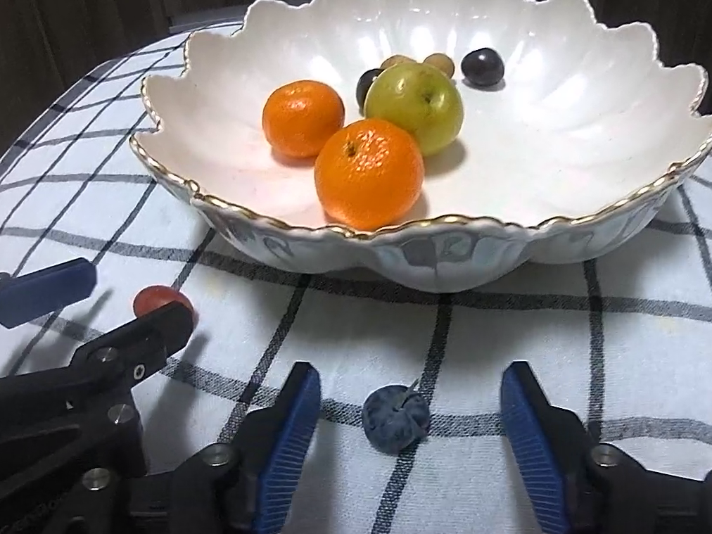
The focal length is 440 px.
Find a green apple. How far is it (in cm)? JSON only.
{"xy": [414, 96], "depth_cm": 18.7}
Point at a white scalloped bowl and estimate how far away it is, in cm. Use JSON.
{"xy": [563, 159], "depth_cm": 22.0}
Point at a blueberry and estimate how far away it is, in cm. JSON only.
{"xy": [395, 414], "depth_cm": 12.7}
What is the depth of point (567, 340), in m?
0.153
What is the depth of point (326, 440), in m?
0.131
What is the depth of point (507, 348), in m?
0.153
